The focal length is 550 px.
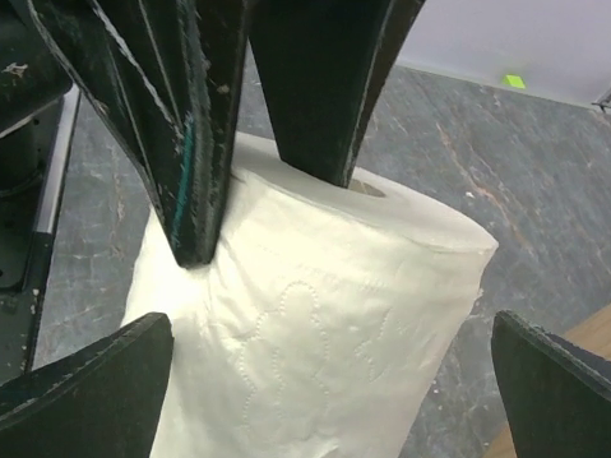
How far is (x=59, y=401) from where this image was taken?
3.57 inches

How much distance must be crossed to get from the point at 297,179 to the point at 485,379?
1.173ft

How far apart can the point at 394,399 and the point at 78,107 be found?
42.7 cm

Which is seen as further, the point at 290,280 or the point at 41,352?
the point at 41,352

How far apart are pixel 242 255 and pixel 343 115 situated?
5.1 centimetres

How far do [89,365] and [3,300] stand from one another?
0.315 m

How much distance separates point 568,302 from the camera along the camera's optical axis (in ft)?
1.720

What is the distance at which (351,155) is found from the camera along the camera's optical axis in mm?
164

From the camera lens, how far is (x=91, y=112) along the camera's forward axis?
1.607 ft

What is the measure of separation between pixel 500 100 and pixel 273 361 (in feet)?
2.088

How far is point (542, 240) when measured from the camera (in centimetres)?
56.5

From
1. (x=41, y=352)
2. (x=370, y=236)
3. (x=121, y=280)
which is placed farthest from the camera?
(x=121, y=280)

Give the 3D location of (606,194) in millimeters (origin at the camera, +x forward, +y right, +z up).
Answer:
(646, 364, 42)

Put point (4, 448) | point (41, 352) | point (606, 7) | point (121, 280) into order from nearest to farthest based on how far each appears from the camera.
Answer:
1. point (4, 448)
2. point (41, 352)
3. point (121, 280)
4. point (606, 7)

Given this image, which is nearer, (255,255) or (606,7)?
(255,255)

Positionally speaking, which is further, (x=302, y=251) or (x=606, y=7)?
(x=606, y=7)

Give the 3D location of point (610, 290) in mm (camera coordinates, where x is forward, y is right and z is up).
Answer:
(553, 319, -64)

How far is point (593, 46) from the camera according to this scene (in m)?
0.755

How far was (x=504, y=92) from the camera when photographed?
0.704 m

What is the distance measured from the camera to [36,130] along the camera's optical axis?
446 mm

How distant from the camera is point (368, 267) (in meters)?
0.135

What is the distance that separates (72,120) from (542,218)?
47.3cm

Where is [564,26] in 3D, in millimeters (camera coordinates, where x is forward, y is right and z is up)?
(724, 344, 269)
